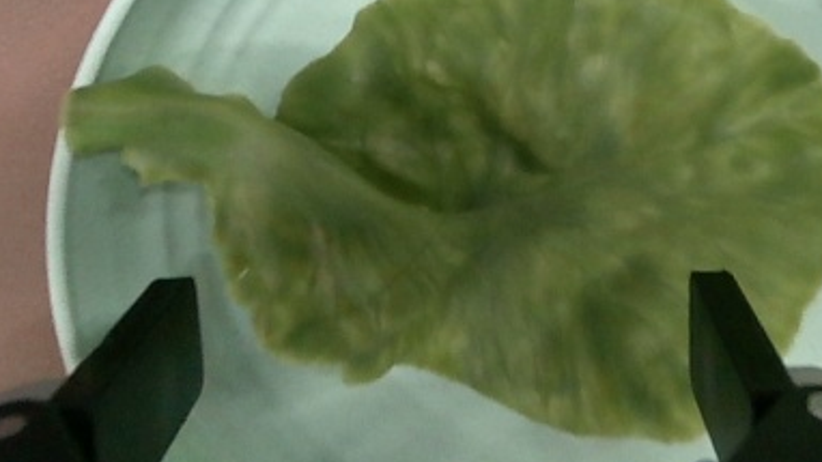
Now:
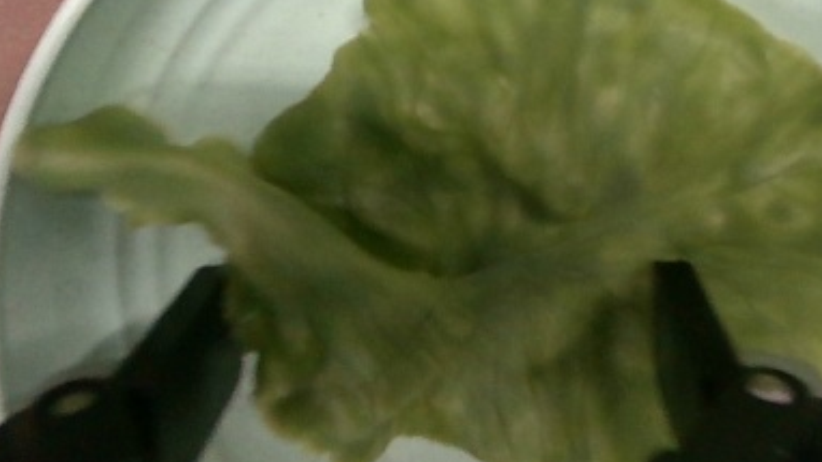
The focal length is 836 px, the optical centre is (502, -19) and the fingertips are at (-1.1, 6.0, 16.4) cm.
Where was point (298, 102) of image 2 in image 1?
[321, 57]
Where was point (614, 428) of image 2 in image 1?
[600, 358]
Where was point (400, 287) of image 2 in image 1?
[404, 219]
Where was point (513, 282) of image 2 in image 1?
[506, 223]
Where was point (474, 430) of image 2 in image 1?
[476, 365]
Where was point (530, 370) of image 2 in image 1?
[524, 306]
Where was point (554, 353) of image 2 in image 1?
[545, 291]
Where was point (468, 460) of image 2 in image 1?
[472, 394]
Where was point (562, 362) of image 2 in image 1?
[552, 298]
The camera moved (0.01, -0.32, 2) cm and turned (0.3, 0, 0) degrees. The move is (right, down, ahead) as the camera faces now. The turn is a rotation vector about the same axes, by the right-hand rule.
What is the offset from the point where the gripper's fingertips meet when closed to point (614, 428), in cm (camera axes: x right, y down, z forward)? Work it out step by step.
In image 1: (600, 358)
Lens distortion: small
With the camera's turn undone = (600, 358) rotated by (-0.3, 0, 0) degrees = (600, 363)
Parallax in y = 363 − 428 = -65 px
Pixels from centre = 363 − (-19) = 382 px
Depth = (focal length × move down − pixels from centre × move ahead) / parallax = (836 × (-0.32) − 382 × 2) / (-65) = (-267.52 − 764) / (-65) = -1031.52 / (-65) = 15.9 cm
Right of the camera = (x − centre x) × depth / focal length = (614 − 502) × 15.9 / 836 = 2.1 cm
Down from the camera = (y − centre y) × depth / focal length = (428 − (-19)) × 15.9 / 836 = 8.5 cm
From the fingertips = (right, down, depth) − fingertips = (2.1, 8.5, 15.9) − (-1.1, 6.0, 16.4) = (3.2, 2.5, -0.5) cm
Between the fingers? no
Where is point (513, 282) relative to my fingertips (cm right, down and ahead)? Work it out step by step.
In image 1: (506, 223)
Lens distortion: small
With the camera's turn undone = (506, 223) rotated by (-0.3, 0, 0) degrees = (506, 228)
Parallax in y = 228 − 282 = -54 px
Pixels from centre = 228 − (-19) = 247 px
Depth = (focal length × move down − pixels from centre × move ahead) / parallax = (836 × (-0.32) − 247 × 2) / (-54) = (-267.52 − 494) / (-54) = -761.52 / (-54) = 14.1 cm
Right of the camera = (x − centre x) × depth / focal length = (513 − 502) × 14.1 / 836 = 0.2 cm
Down from the camera = (y − centre y) × depth / focal length = (282 − (-19)) × 14.1 / 836 = 5.1 cm
From the fingertips = (right, down, depth) − fingertips = (0.2, 5.1, 14.1) − (-1.1, 6.0, 16.4) = (1.3, -0.9, -2.3) cm
Between the fingers? maybe
